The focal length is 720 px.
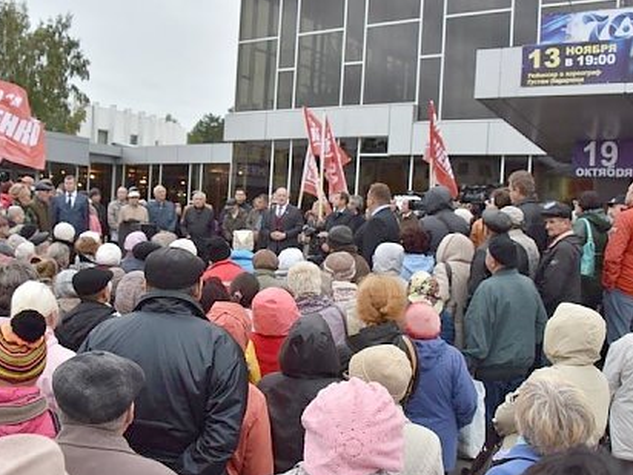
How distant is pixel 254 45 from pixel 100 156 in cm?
1055

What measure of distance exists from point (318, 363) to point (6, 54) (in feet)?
138

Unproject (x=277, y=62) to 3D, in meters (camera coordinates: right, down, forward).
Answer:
(-1.26, -5.60, 23.30)

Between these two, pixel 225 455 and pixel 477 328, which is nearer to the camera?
pixel 225 455

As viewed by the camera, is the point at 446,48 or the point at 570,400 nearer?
the point at 570,400

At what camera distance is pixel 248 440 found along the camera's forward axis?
343 cm

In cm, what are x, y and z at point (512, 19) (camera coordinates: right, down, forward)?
(509, -567, 1903)

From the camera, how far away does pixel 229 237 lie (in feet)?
40.0

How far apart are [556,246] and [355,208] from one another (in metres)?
3.81

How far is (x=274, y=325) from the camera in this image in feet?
14.3

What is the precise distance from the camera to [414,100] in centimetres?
2053

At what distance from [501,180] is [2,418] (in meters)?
17.4

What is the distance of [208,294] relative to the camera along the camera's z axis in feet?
16.0

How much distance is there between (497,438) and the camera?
539cm

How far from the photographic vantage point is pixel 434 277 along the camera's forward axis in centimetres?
590

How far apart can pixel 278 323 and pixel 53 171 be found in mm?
28135

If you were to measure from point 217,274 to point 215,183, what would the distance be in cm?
2201

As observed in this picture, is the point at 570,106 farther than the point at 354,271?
Yes

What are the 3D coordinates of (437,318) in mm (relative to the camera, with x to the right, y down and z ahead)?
(726, 491, 4345)

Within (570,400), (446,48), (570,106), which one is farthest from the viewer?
(446,48)

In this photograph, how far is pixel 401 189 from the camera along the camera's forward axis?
2056 centimetres

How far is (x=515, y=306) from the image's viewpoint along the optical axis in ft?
17.2

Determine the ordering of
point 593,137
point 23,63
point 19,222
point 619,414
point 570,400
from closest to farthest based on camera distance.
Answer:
point 570,400 → point 619,414 → point 19,222 → point 593,137 → point 23,63
